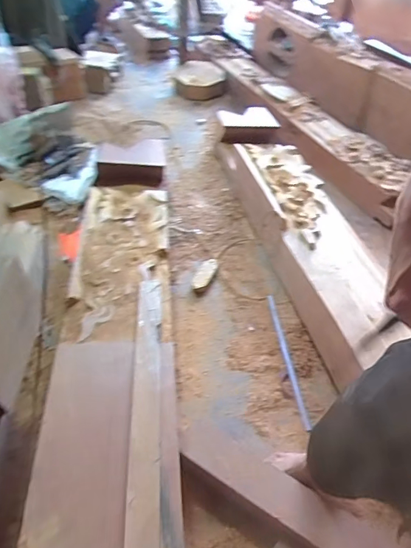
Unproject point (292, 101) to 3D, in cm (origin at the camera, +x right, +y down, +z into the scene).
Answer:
(48.7, -96.5, 237.2)

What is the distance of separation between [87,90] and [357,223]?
61.54 inches

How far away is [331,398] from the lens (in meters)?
1.241

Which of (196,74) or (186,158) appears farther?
(196,74)

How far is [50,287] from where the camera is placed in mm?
1451

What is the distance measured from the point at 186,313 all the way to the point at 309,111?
57.72 inches

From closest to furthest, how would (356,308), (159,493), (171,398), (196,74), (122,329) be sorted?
(159,493) < (171,398) < (122,329) < (356,308) < (196,74)

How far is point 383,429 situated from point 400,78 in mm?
1841

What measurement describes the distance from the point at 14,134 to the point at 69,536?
1505 millimetres

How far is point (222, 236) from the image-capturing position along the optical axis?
177.2cm

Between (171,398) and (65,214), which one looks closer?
(171,398)

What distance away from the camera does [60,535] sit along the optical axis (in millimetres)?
736

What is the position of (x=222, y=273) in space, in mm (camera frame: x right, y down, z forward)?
(63, -1, 1609)

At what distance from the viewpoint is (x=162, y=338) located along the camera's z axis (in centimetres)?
112.1

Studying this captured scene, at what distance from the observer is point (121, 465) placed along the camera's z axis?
86.6 centimetres

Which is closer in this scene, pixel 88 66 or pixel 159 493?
pixel 159 493

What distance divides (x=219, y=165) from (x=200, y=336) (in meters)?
1.004

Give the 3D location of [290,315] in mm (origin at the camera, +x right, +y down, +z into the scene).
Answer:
(297, 145, 1480)

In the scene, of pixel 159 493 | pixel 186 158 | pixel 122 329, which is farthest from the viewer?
pixel 186 158

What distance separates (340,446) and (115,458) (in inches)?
22.64

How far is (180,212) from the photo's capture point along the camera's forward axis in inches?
71.72

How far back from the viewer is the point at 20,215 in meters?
1.595

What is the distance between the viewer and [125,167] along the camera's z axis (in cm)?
170.5
